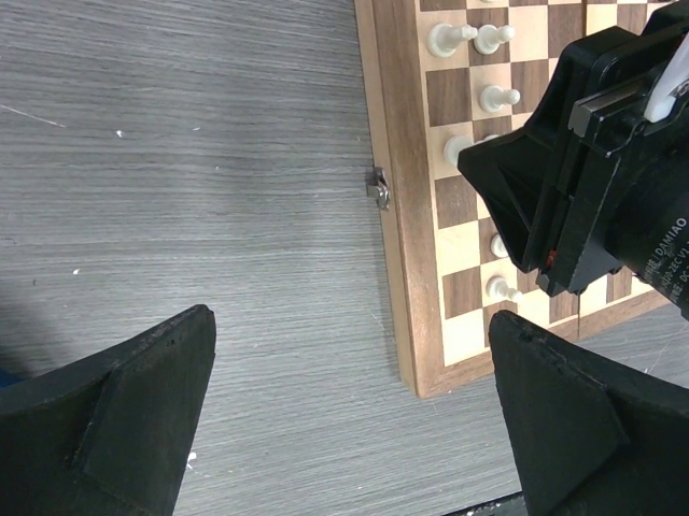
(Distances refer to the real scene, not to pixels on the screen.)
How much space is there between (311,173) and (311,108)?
37 millimetres

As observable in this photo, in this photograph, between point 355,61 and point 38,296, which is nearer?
point 38,296

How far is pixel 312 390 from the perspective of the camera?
305mm

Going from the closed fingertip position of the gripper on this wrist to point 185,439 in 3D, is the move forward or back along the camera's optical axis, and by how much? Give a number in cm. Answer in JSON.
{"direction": "back", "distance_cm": 2.5}

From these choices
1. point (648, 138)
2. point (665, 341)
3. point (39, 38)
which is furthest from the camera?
point (665, 341)

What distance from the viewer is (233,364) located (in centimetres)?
28.1

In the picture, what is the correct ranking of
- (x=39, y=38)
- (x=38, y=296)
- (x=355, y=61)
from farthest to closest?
1. (x=355, y=61)
2. (x=38, y=296)
3. (x=39, y=38)

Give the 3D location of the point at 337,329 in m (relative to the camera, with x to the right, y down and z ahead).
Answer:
(-0.004, 0.047, 0.303)

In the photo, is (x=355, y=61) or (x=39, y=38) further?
(x=355, y=61)

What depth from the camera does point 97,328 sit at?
0.812ft

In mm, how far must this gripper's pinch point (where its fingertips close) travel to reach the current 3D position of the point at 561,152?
90

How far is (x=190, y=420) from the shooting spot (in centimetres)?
12.8

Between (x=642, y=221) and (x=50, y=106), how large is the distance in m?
0.251

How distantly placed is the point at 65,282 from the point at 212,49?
14.0 centimetres

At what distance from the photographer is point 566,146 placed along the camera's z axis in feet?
0.496

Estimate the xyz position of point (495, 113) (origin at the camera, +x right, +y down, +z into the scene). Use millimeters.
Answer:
(93, -89, 282)

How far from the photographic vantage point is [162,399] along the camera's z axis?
0.361ft

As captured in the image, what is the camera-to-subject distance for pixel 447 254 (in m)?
0.292

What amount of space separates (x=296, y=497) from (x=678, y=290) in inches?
10.74

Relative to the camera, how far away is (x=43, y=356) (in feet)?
0.790

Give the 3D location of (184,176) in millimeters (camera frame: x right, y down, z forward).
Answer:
(-84, -43, 248)

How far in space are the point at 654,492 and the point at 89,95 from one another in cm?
25.5

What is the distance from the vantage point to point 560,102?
15.4cm

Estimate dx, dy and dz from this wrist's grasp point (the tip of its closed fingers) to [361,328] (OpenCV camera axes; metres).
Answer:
(0.009, 0.028, 0.160)

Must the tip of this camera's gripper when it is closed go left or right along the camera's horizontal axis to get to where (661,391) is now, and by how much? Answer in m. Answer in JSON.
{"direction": "right", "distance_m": 0.052}

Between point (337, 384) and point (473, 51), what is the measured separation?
224 mm

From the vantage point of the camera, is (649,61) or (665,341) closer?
(649,61)
